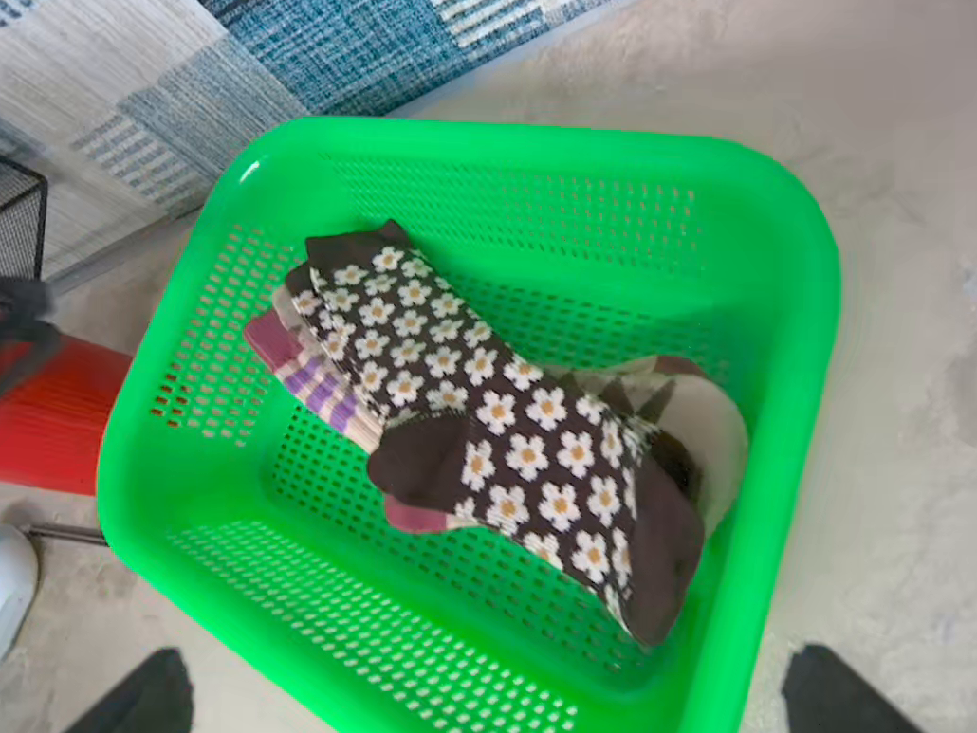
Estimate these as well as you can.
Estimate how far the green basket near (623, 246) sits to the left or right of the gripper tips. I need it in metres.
0.071 right
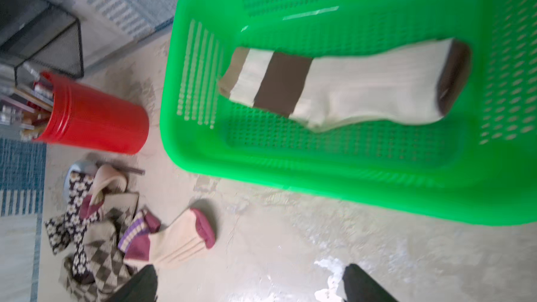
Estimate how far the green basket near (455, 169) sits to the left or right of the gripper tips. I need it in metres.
0.217 right
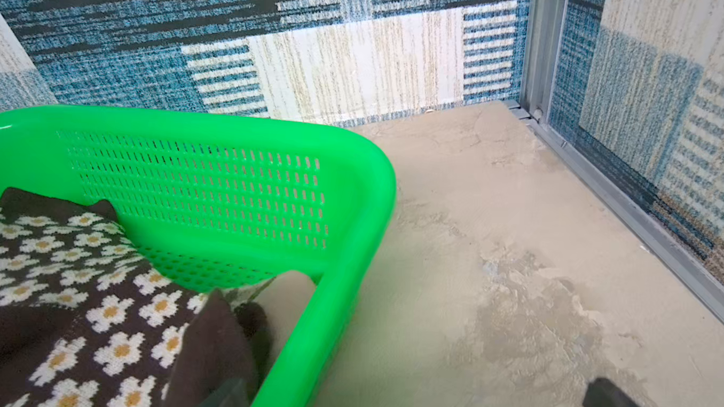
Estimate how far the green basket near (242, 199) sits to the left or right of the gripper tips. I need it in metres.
0.134 left
